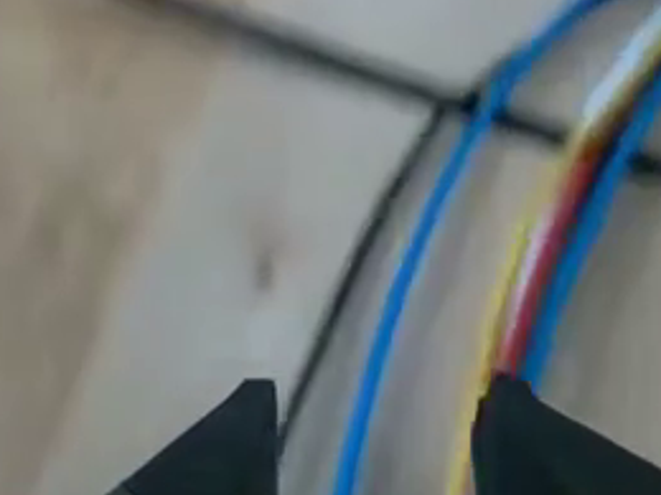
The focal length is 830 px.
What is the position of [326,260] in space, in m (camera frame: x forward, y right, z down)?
(0.138, -0.001, 0.002)

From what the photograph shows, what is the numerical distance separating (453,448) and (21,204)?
0.260 ft

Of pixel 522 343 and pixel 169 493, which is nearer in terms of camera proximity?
pixel 169 493

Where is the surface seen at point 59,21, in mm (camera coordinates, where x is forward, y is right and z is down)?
(150, -50, -41)

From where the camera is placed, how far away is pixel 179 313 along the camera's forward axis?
0.422 feet

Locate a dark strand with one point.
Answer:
[235, 29]

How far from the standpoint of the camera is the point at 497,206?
151 millimetres

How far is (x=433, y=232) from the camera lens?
145 mm

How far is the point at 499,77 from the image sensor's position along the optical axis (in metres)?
0.165

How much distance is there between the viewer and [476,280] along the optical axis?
142 mm

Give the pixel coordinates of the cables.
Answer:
(558, 219)

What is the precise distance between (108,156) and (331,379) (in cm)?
5.4

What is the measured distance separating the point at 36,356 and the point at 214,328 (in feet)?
0.089

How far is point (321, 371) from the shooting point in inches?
5.08

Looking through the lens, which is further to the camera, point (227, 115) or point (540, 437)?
point (227, 115)

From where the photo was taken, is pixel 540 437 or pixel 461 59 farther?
pixel 461 59

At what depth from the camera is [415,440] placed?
127 mm

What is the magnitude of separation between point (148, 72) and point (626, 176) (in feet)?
0.301

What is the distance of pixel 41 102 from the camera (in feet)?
0.463
